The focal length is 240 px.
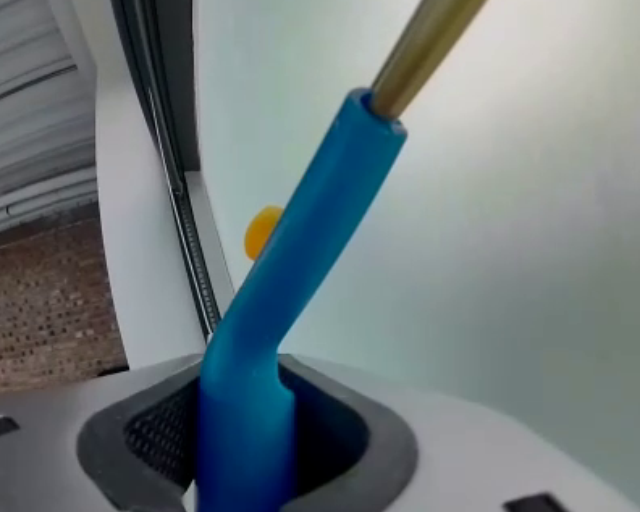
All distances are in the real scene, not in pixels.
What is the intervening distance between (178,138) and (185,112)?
0.283 feet

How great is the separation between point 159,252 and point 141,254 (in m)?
0.055

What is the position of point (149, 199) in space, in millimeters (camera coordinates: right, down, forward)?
(-514, -173, 619)

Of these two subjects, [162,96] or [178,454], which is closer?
[178,454]

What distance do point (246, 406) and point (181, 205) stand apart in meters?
0.667

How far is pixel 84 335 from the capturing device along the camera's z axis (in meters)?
1.198

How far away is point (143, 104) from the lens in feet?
0.999

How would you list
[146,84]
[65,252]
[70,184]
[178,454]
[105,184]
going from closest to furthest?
[178,454]
[146,84]
[105,184]
[70,184]
[65,252]

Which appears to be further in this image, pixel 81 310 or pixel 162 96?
pixel 81 310

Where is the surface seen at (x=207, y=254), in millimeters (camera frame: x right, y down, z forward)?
(-293, -2, 599)

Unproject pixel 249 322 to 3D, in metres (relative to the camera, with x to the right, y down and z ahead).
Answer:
(-0.021, 0.020, 0.071)

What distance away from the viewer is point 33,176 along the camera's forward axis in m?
0.984

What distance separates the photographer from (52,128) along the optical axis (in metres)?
0.866

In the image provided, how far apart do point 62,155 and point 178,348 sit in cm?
184.4

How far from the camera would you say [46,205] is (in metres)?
1.040

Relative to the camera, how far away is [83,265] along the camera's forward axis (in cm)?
126.3

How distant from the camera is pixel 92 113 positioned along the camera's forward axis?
0.986 metres

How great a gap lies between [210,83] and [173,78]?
3.72 inches

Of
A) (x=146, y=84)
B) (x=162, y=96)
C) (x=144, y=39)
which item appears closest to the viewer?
(x=144, y=39)

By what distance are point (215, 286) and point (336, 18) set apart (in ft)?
1.998

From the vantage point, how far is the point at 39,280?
1.080 meters

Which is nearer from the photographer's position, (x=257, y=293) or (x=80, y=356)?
(x=257, y=293)

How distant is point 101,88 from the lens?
0.583 m
